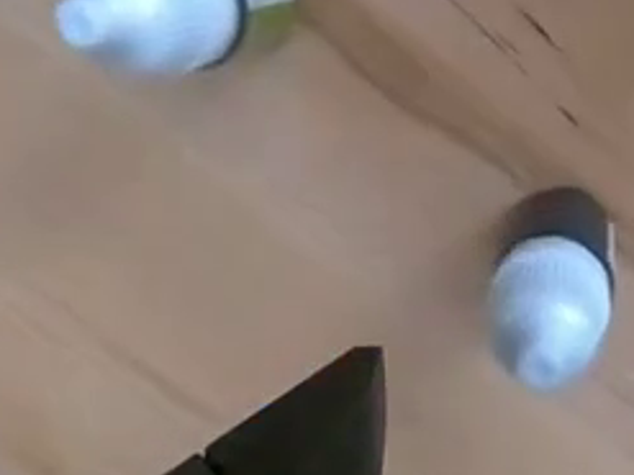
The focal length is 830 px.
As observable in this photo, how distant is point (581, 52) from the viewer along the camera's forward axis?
0.13 metres

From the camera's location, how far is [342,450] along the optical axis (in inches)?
3.29

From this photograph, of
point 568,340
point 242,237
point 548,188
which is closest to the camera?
point 568,340

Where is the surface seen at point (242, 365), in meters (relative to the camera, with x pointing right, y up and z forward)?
(-0.014, -0.026, 0.174)

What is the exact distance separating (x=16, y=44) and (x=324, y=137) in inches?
2.32

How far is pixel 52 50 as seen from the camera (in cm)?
16.1

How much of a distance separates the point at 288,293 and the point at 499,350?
0.06m

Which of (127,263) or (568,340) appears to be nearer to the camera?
(568,340)

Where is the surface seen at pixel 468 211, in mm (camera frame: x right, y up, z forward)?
(27, 5, 147)

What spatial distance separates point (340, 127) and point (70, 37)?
2.18 inches

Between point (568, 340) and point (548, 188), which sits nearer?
point (568, 340)

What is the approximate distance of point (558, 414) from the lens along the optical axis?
15.5 centimetres

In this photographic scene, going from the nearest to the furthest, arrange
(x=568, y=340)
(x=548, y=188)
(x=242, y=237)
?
(x=568, y=340)
(x=548, y=188)
(x=242, y=237)

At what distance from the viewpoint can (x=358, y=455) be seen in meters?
0.09

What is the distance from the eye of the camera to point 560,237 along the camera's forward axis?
12.1cm

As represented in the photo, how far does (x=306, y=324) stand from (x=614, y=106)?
0.236 feet

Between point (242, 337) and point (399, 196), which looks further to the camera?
point (242, 337)

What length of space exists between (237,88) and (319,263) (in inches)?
1.38

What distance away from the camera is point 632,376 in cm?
14.7

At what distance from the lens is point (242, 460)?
75 mm

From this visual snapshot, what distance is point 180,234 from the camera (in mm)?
167

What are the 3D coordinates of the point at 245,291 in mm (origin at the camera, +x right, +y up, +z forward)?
(-13, -10, 167)

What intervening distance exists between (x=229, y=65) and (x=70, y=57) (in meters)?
0.03
